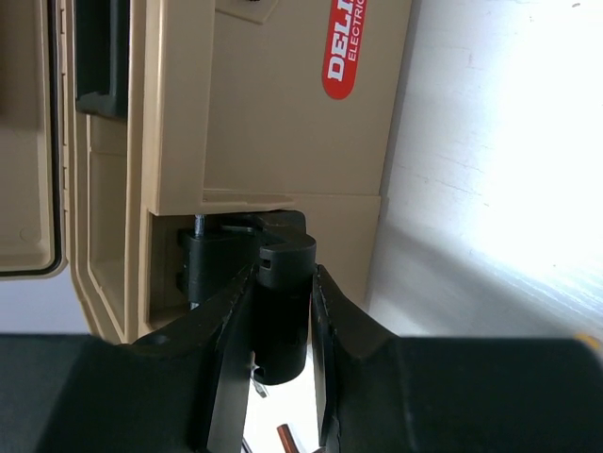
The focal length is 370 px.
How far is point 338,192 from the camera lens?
22.4cm

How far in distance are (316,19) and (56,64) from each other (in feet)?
1.031

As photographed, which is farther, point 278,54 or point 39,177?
point 39,177

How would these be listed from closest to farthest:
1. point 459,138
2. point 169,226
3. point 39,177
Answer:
point 169,226, point 459,138, point 39,177

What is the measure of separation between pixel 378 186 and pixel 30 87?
365mm

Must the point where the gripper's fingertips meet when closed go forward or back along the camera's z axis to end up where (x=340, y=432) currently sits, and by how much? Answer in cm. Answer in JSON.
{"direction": "back", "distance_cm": 7.3}

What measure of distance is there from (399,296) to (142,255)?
17.4 cm

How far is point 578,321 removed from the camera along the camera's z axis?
0.571 feet

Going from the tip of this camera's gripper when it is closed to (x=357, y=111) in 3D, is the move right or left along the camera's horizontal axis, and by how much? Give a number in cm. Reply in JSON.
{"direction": "right", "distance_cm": 3.8}

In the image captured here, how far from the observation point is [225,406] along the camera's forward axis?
8.9 cm

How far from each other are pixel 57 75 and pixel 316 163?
1.050ft

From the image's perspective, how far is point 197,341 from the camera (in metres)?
0.075

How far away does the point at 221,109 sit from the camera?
6.19 inches

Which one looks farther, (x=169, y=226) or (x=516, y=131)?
(x=516, y=131)

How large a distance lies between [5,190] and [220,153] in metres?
0.367

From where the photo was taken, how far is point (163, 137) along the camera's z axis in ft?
0.419

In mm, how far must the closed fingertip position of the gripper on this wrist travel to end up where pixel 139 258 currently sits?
61

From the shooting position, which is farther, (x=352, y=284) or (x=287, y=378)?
(x=352, y=284)

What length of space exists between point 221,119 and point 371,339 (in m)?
0.119

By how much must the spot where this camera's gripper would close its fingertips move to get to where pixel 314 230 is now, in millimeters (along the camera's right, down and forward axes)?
(14, -17, 72)

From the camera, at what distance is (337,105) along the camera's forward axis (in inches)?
7.86

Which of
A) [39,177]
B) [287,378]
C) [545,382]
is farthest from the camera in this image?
[39,177]

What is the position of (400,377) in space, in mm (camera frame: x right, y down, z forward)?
(11, 16, 39)

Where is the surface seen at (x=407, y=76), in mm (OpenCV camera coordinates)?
(69, -101, 239)

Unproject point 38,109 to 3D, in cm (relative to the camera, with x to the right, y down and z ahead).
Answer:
(-27.4, -12.7, 37.9)

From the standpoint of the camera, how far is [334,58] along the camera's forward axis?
18.9cm

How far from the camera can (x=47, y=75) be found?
0.367 m
